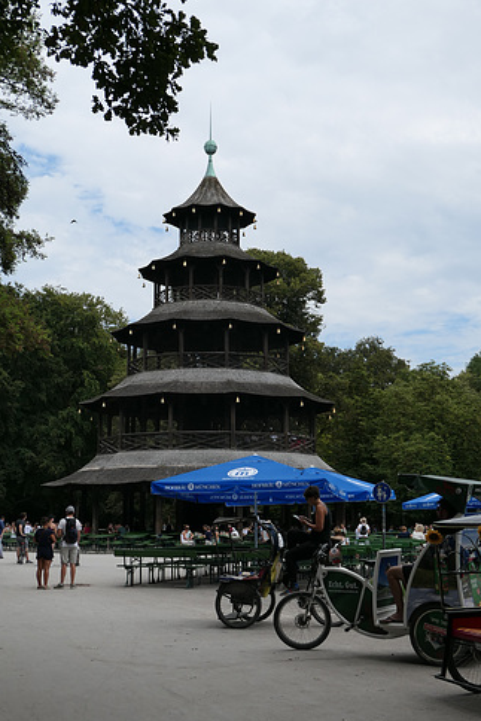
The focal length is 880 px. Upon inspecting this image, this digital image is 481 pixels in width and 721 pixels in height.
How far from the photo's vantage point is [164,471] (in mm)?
39458

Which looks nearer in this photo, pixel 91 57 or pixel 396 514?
pixel 91 57

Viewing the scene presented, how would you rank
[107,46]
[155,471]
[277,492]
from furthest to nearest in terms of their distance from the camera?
[155,471] → [277,492] → [107,46]

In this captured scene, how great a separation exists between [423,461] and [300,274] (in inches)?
701

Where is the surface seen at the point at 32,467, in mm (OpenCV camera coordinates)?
(-13628, 6952, 57545)

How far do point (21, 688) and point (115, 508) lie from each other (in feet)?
184

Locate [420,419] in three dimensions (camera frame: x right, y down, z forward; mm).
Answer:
(11335, 3694, 55245)

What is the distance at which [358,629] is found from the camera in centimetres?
1013

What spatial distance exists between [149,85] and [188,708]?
608cm

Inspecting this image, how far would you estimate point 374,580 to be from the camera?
33.1 ft

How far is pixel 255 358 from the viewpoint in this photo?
50.0 meters

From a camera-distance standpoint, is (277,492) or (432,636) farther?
(277,492)

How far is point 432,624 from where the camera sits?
947 cm

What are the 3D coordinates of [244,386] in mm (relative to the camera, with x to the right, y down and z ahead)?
(214, 1247, 42120)

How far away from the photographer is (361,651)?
1067 centimetres

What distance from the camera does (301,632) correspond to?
10793mm

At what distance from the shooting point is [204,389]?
41408 millimetres

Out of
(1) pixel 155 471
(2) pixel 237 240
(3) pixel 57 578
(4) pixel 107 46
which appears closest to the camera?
(4) pixel 107 46

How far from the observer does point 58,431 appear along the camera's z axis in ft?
187

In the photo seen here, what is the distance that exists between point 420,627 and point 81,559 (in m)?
25.2

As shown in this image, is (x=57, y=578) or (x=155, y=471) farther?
(x=155, y=471)

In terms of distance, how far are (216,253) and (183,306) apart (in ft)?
11.3

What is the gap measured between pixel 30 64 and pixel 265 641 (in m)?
13.0
